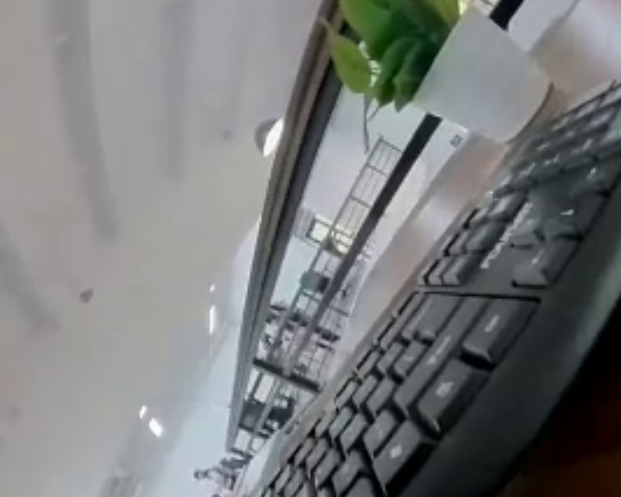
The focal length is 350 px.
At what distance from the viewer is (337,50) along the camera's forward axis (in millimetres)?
289

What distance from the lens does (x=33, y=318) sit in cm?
321.8

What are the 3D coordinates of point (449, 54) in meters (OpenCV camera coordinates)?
(0.099, -0.153, 0.258)

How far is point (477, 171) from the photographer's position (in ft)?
1.166

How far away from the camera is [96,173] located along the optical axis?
3.670 m

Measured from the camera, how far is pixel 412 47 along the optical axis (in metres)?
0.282

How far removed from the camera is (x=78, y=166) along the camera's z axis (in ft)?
11.117

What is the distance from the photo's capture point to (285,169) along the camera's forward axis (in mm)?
750

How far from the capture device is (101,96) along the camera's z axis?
3.363 m

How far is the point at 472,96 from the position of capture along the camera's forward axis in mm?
274
